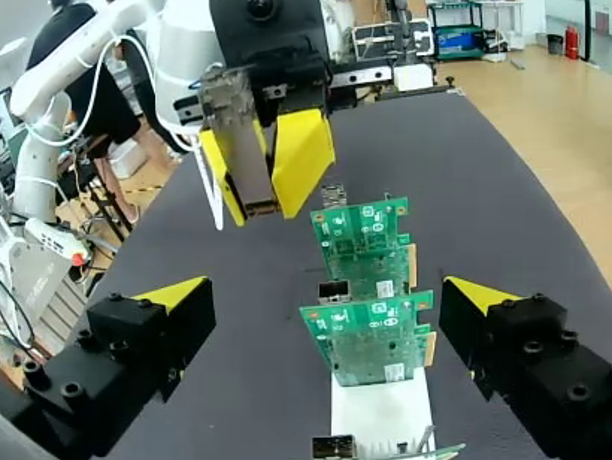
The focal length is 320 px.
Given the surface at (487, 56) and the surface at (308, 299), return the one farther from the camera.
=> The surface at (487, 56).
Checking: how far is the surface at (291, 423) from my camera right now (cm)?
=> 24 cm.
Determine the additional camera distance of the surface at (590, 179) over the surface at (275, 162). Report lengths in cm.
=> 106 cm.
